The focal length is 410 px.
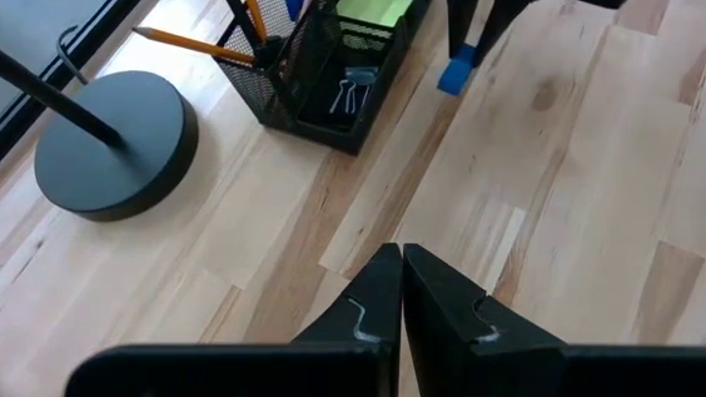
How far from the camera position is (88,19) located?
47.8 centimetres

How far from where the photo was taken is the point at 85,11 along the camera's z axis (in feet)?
1.594

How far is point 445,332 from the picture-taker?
0.066 m

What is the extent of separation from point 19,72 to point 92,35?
204 mm

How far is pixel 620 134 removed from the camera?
1.064 ft

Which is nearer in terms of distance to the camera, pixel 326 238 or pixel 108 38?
pixel 326 238

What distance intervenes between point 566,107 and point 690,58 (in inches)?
4.67

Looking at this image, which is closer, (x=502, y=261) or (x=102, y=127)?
(x=502, y=261)

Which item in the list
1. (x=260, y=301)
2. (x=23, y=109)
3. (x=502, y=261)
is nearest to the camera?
(x=502, y=261)

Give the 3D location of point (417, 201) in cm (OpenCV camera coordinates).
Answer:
(5.4, 0.2, 33.8)

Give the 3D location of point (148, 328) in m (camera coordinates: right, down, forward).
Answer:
(-0.168, 0.107, 0.341)

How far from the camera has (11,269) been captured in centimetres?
38.6

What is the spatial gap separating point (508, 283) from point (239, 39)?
0.938 feet

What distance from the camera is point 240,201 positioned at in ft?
1.213

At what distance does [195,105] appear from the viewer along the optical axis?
0.419 meters

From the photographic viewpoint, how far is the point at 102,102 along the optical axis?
16.22 inches

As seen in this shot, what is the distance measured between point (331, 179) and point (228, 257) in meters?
0.110

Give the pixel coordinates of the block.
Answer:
[458, 70]
